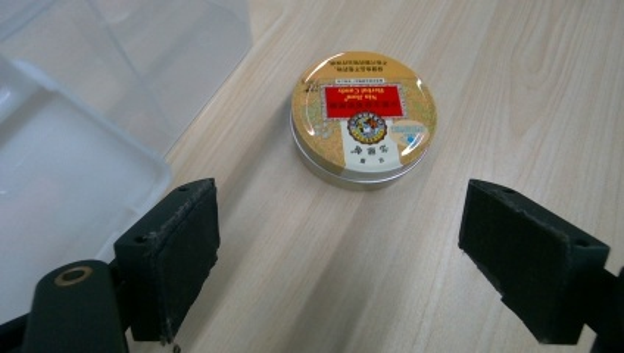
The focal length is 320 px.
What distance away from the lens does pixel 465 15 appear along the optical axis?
21.6 centimetres

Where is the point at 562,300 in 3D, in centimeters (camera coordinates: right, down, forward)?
(5.1, 2.5, 6.5)

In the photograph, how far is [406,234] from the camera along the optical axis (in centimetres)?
15.4

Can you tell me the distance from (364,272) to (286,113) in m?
0.09

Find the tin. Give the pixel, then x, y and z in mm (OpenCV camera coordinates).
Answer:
(364,116), at (24, -28, 150)

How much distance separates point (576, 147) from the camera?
0.584ft

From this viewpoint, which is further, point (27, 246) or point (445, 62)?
point (445, 62)

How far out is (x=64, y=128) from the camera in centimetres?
8.6

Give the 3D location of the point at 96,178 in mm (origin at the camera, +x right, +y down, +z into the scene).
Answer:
(-64, 1, 93)

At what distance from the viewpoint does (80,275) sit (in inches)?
2.48

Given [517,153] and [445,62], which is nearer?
[517,153]

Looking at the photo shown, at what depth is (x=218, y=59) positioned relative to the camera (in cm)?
19.0

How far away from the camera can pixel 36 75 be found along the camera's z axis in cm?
7.7

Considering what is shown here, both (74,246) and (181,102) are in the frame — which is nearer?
(74,246)

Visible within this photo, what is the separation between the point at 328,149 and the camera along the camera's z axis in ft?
0.47

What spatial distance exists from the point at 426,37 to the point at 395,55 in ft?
0.09

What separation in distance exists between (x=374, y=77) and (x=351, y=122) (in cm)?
3.1
